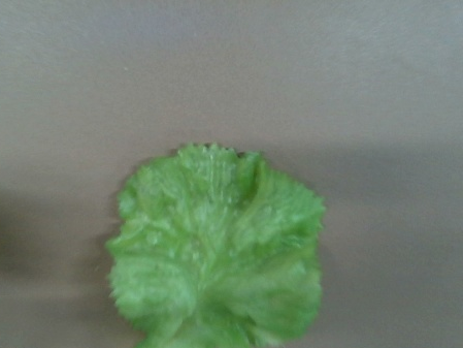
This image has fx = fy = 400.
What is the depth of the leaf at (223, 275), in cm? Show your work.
Real size ≈ 10.7 cm
Edge pixels: (113, 264), (321, 286)
Size in the image = √((321 − 113)² + (286 − 264)²) = 209 px
Distance from the camera = focal length × real size ÷ size in the image = 400 × 10.7 ÷ 209 = 20.5 cm
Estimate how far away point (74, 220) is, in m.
0.218
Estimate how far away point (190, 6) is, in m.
0.191
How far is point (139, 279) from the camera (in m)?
0.198
